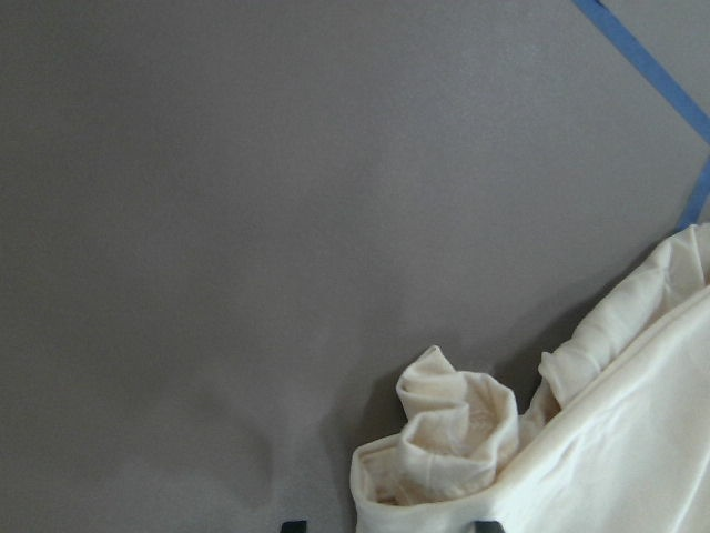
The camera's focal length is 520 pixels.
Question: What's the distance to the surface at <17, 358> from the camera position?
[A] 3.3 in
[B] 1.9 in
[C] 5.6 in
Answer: C

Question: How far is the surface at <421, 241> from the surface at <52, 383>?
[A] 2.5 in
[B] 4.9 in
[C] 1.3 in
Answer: B

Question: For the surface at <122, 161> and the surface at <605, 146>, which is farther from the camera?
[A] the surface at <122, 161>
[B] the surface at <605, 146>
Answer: B

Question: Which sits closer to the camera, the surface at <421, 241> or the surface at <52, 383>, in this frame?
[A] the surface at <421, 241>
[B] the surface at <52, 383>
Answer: B

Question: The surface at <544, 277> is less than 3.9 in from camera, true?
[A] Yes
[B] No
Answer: B

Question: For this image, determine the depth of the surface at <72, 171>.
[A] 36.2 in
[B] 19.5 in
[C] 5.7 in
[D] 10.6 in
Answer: C

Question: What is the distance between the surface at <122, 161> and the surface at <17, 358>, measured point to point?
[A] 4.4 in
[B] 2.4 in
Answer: B

